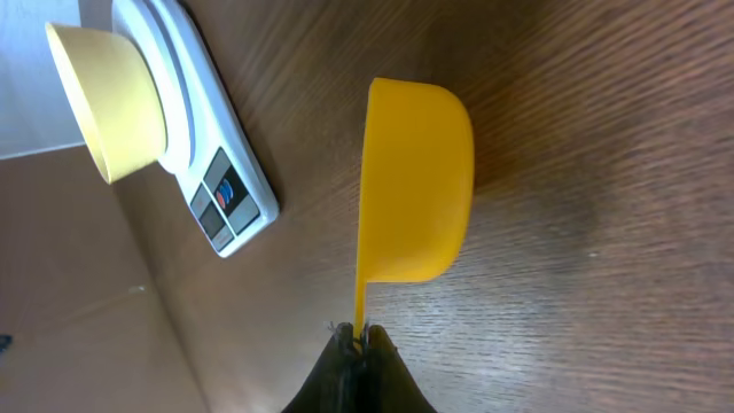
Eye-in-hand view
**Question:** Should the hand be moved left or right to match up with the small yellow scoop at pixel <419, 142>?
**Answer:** Right.

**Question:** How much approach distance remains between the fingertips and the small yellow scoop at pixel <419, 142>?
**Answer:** 1.2 inches.

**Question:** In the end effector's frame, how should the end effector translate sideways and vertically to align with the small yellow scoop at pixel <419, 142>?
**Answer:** 0.6 inches right, 1.7 inches up.

